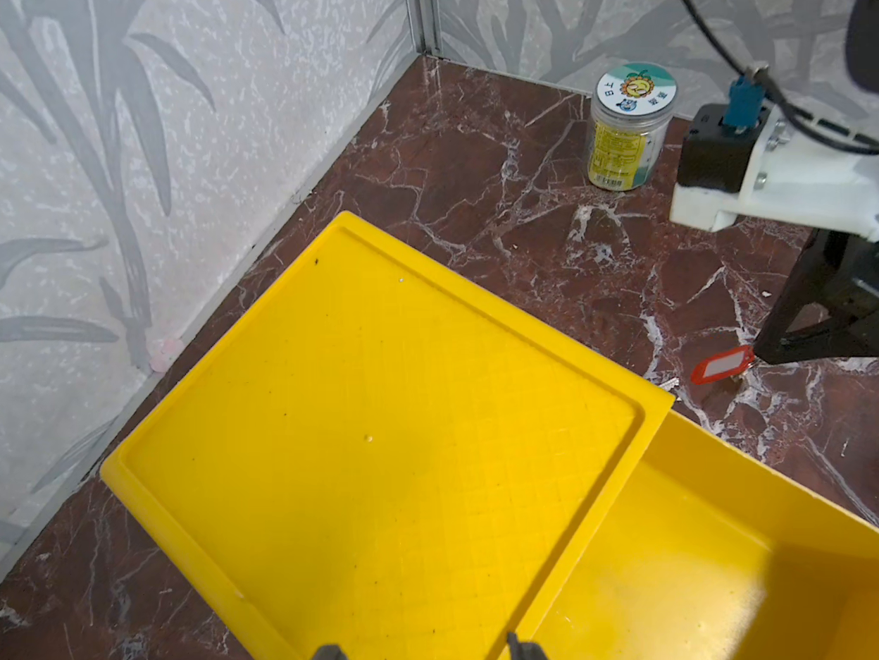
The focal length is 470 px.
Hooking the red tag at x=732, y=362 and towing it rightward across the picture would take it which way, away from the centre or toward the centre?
away from the centre

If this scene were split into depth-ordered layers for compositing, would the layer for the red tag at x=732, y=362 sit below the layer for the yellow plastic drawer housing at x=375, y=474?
yes

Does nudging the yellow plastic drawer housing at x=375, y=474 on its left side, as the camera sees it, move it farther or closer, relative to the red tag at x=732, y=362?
closer

